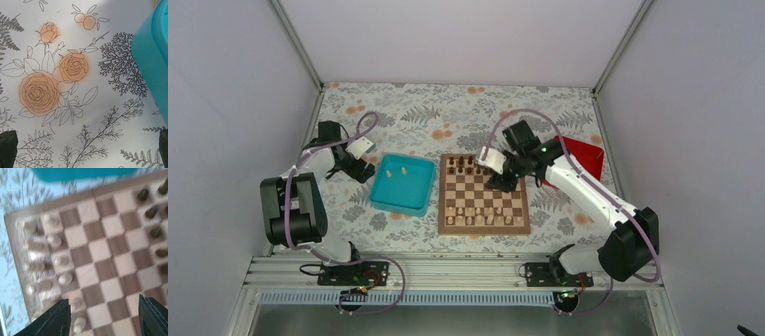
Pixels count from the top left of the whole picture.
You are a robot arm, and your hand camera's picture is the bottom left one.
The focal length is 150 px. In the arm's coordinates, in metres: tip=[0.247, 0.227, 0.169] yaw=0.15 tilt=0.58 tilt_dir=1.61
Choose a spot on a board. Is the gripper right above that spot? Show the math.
Board: pixel (96, 249)
Where the gripper would land: (102, 287)
Gap right in the picture ~ -0.010 m
Gap up in the picture ~ 0.057 m
Picture right, in the arm's axes = (cos(yaw), sin(yaw)) = (cos(0.15), sin(0.15)) = (0.989, 0.149)
Picture up, in the arm's axes = (-sin(yaw), cos(yaw)) = (-0.149, 0.989)
Move = gap right * picture right + gap up * picture up = -0.010 * (0.989, 0.149) + 0.057 * (-0.149, 0.989) = (-0.018, 0.055) m
Goal = tip + move = (0.247, 0.227) + (-0.018, 0.055) = (0.229, 0.282) m
Distance to move = sqrt((-0.018)**2 + 0.055**2) = 0.058 m
Lined up (within 0.02 m)? 0.058 >= 0.02, so no
